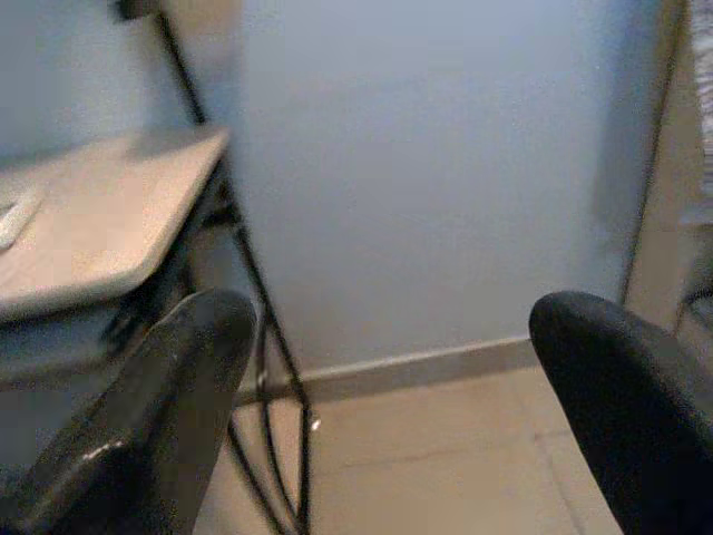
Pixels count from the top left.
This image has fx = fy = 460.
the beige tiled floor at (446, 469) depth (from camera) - 92 cm
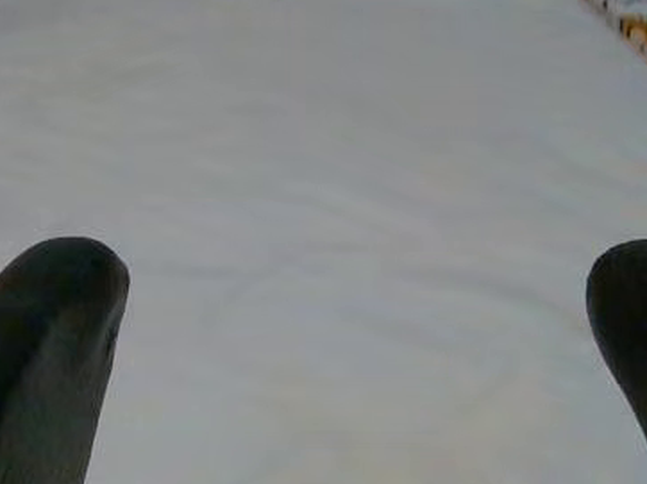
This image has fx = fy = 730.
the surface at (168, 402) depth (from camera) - 32 cm
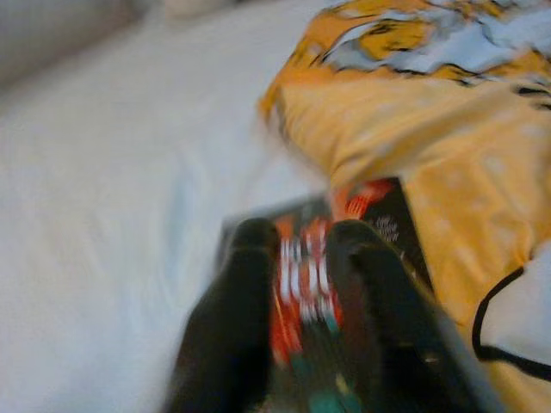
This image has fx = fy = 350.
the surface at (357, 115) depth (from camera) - 27 cm
